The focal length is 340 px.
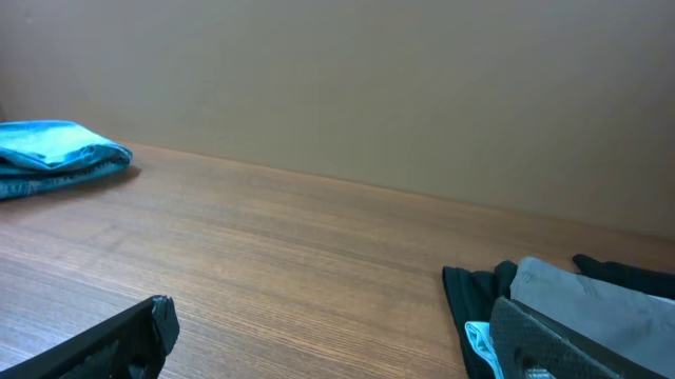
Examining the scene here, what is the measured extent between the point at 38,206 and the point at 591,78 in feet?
2.658

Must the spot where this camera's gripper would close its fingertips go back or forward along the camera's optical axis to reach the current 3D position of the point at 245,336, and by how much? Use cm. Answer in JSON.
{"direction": "forward", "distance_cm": 21.8}

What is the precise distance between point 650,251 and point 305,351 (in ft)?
1.742

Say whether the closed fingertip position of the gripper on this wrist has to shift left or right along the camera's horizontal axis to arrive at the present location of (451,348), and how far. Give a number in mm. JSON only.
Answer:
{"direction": "right", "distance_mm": 109}

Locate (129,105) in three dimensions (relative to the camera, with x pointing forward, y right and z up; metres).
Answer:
(0.721, -0.436, 0.175)

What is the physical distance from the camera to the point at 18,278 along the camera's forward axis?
0.357 m

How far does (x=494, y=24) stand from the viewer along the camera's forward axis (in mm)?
486

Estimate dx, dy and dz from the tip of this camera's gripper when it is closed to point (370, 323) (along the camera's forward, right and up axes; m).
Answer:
(0.242, 0.036, -0.099)

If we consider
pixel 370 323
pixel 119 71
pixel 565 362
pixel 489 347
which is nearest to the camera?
pixel 565 362

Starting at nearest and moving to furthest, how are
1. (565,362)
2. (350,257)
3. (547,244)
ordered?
(565,362), (350,257), (547,244)

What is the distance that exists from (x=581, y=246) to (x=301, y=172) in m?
0.476

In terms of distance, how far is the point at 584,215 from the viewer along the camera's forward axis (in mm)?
558

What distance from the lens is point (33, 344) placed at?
288mm

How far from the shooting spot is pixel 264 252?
1.410 feet

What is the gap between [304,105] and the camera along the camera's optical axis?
2.014ft

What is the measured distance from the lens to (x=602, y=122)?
498 millimetres

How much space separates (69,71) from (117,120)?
0.461 ft

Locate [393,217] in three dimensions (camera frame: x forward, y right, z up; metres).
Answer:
(0.537, 0.093, -0.046)

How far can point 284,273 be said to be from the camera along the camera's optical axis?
0.397 metres

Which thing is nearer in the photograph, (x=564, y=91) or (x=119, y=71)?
(x=564, y=91)

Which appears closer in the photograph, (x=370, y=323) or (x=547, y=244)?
(x=370, y=323)

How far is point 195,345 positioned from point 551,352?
0.991 ft

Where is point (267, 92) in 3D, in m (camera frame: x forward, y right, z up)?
(0.623, -0.122, 0.175)

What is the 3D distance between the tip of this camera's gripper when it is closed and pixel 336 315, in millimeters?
265

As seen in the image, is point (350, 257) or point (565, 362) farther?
point (350, 257)

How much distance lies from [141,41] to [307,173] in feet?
1.330

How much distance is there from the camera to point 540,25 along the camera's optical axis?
0.471 meters
